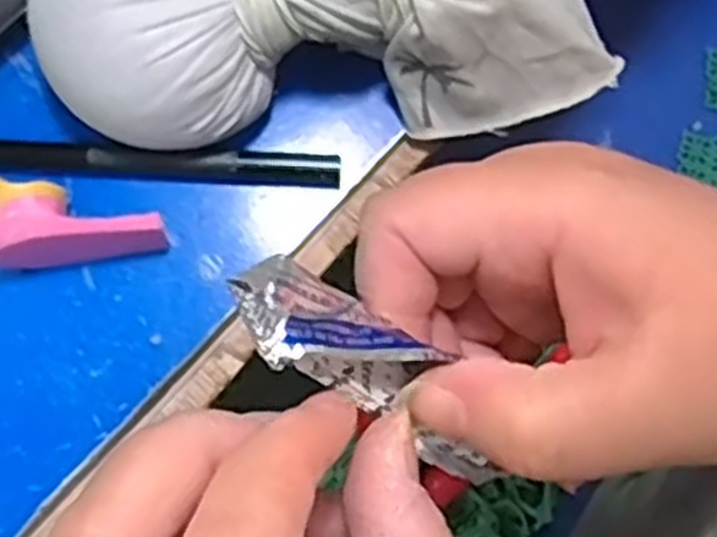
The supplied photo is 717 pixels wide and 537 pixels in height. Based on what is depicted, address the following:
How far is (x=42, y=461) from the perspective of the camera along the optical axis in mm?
238

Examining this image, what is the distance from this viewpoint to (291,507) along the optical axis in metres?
0.156

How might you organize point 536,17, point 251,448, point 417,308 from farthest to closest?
point 536,17
point 417,308
point 251,448

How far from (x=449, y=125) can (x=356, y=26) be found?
0.136ft

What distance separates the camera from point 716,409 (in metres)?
0.182

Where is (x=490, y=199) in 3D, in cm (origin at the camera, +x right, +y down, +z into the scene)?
(2.6, -1.4, 19.0)

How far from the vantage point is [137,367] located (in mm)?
244

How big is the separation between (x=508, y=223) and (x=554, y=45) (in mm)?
70

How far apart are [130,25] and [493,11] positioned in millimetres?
86

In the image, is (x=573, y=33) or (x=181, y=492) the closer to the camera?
(x=181, y=492)

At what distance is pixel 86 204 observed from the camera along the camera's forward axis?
0.250 meters

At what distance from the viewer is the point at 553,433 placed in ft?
0.580

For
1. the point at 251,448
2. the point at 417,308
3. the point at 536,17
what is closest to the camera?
the point at 251,448

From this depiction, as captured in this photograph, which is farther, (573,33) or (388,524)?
(573,33)

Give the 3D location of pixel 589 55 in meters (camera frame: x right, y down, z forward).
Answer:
(0.059, -0.055, 0.243)

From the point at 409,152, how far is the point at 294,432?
0.114 m

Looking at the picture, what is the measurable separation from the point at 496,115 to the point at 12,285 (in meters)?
0.134

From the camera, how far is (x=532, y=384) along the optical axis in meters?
0.180

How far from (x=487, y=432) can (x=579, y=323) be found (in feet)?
0.103

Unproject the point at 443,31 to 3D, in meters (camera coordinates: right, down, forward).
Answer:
(0.020, -0.057, 0.224)

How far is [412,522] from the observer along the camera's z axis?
0.583 feet

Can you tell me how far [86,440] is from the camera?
240 millimetres

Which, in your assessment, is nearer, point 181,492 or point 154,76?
point 181,492
